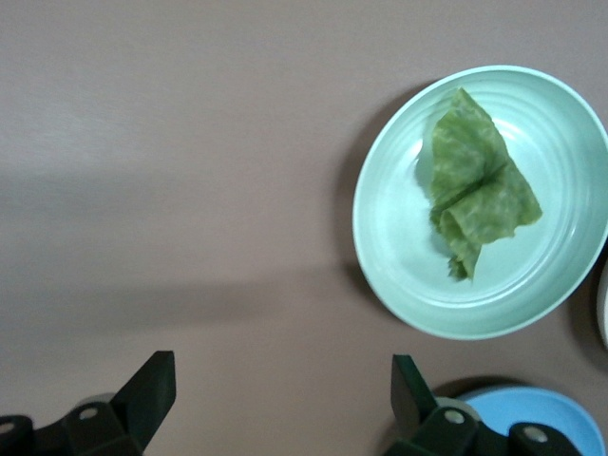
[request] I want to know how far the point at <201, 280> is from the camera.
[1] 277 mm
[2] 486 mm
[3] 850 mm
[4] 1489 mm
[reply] [1]
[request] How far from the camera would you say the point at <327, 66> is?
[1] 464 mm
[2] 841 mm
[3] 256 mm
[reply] [3]
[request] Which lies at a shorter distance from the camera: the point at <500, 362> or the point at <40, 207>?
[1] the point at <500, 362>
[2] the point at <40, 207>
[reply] [2]
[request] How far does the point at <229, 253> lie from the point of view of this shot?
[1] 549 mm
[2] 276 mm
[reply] [2]
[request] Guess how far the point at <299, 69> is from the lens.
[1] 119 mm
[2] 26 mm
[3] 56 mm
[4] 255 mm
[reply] [4]
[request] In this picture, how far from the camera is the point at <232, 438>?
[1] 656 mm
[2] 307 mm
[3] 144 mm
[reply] [2]
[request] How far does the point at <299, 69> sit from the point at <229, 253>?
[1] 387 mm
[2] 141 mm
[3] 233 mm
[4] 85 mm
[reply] [2]
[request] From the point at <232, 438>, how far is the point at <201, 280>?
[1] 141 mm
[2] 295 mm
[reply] [1]
